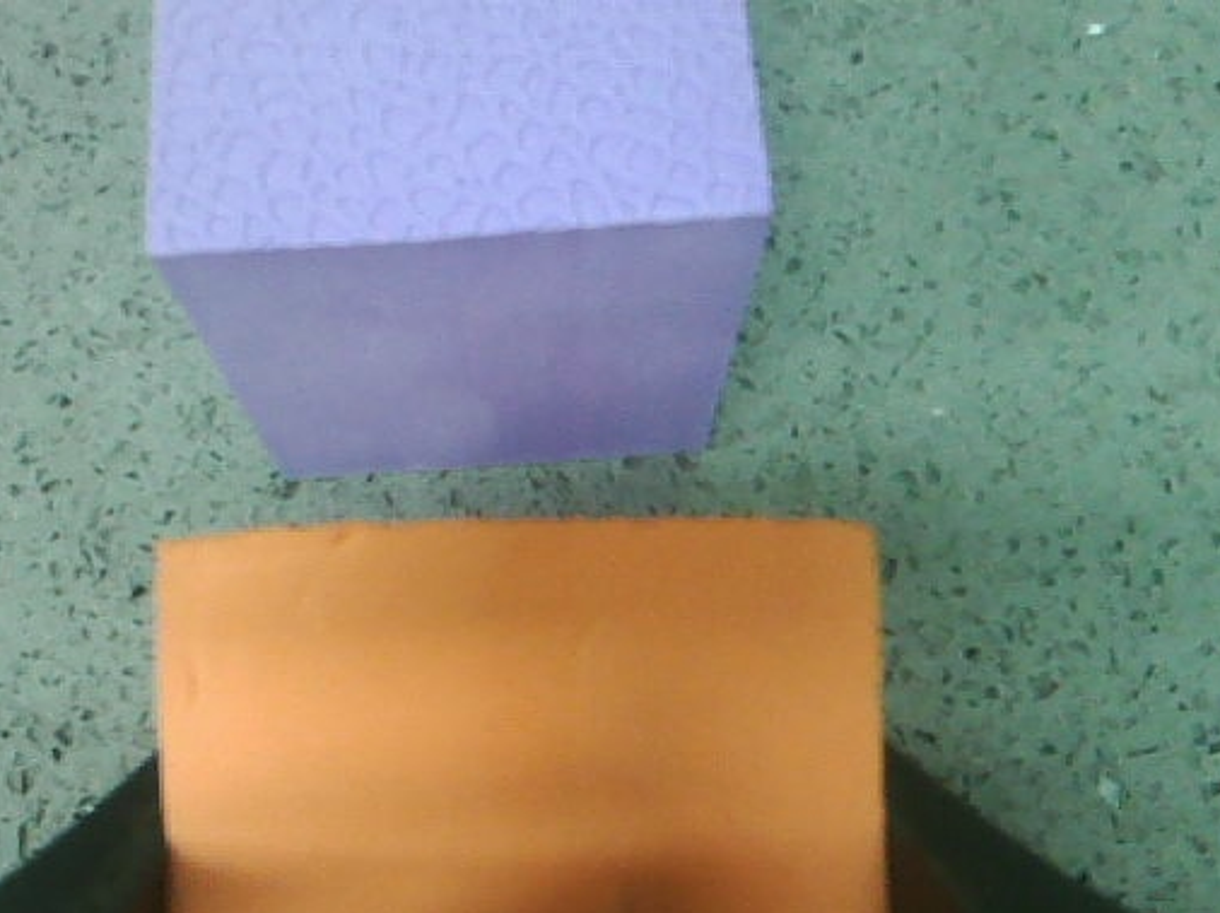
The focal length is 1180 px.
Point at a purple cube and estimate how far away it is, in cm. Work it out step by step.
Position in the image: (456, 230)
Opposite edges: (148, 238), (765, 238)
Apparent span = 765 − 148 = 617 px
Actual span ≈ 5.9 cm
Distance = focal length × actual span / apparent span = 1180 × 5.9 / 617 = 11.3 cm
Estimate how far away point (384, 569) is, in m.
0.090
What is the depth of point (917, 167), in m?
0.180
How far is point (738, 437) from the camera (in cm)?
16.7
